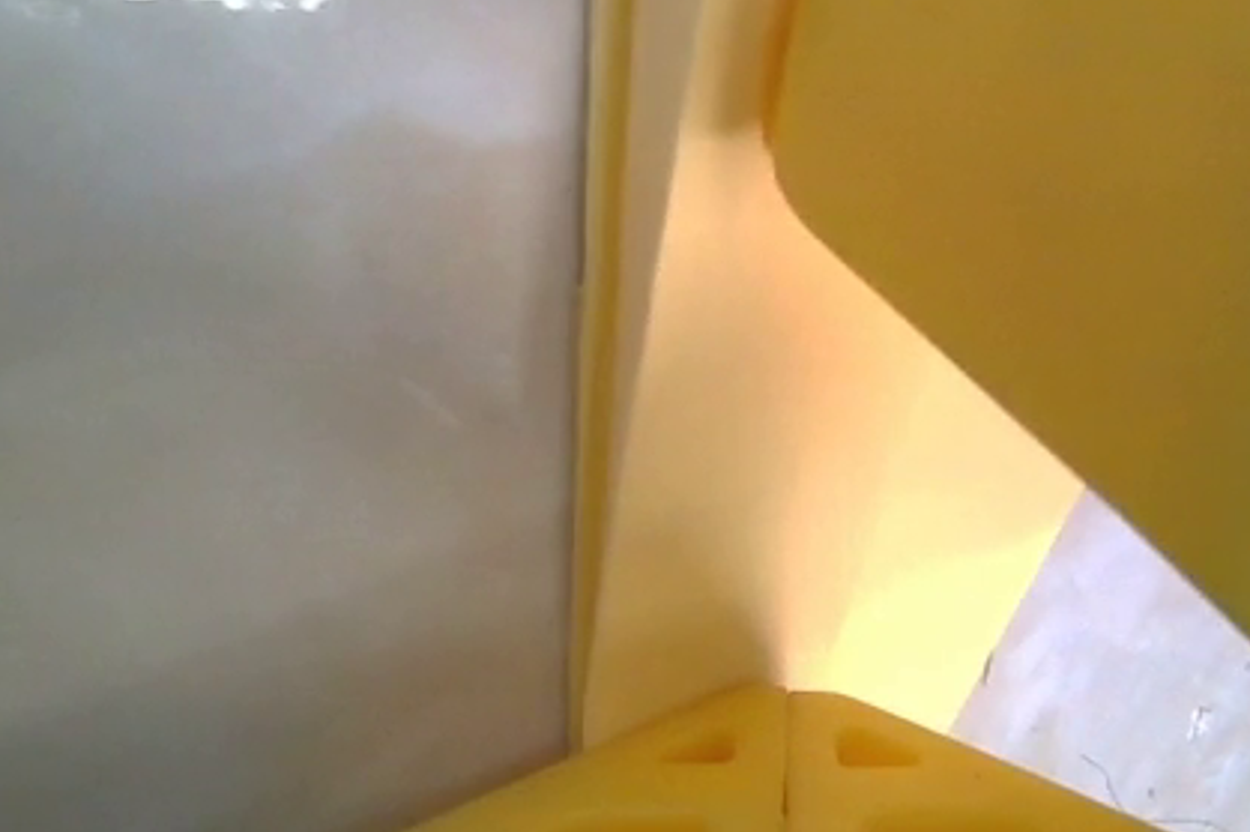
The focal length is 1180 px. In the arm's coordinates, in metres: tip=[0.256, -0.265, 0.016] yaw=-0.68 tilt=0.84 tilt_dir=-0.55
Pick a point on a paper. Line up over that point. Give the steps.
Paper: pixel (740, 462)
Going straight down, the gripper lands at: (750, 726)
Error right in the image ~ -0.004 m
Error up in the image ~ 0.026 m
Image right, in the arm's axes = (cos(yaw), sin(yaw)) = (cos(-0.68), sin(-0.68)) = (0.778, -0.629)
Image up, in the arm's axes = (-sin(yaw), cos(yaw)) = (0.629, 0.778)
Move = error right * image right + error up * image up = -0.004 * (0.778, -0.629) + 0.026 * (0.629, 0.778) = (0.013, 0.023) m
Target = tip + move = (0.256, -0.265) + (0.013, 0.023) = (0.269, -0.242) m
Distance to move = sqrt(0.013**2 + 0.023**2) = 0.026 m
Lined up to begin with (within 0.02 m)? 0.026 >= 0.02, so no
